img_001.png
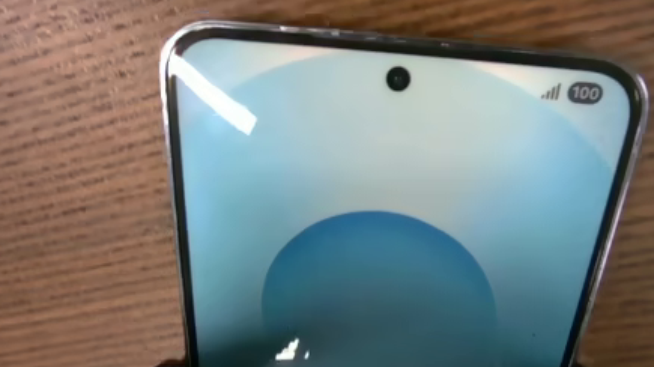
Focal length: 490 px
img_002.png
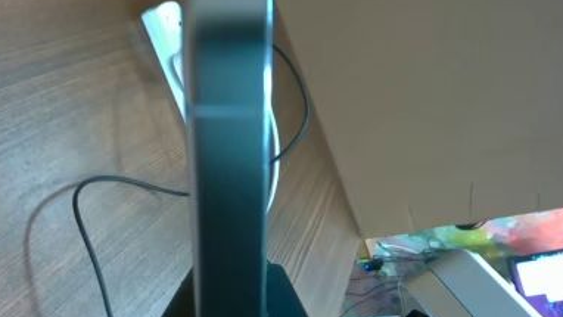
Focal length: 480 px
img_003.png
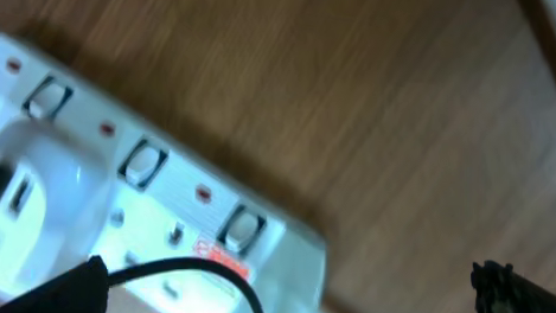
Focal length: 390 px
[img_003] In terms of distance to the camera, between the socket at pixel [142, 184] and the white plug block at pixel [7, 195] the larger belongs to the socket.
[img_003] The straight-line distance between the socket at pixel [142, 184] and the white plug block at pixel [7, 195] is five centimetres.
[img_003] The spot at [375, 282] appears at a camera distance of nineteen centimetres.
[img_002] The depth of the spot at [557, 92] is eighty-two centimetres.
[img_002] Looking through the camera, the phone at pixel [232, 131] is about six centimetres away.
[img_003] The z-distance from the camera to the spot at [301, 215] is nineteen centimetres.
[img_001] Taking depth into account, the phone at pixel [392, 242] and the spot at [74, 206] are six centimetres apart.
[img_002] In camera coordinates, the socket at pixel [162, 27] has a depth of fifty-one centimetres.
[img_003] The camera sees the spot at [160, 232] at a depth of eighteen centimetres.
